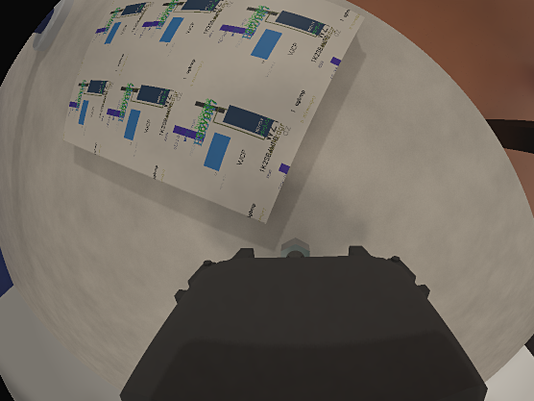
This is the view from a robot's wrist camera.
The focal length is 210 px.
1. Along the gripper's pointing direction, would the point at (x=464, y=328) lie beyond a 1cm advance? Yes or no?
yes
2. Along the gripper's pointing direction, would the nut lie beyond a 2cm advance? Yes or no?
no
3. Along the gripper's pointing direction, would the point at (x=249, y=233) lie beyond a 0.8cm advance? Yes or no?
yes
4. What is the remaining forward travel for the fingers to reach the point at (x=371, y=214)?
around 2.1cm
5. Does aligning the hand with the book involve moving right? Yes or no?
no
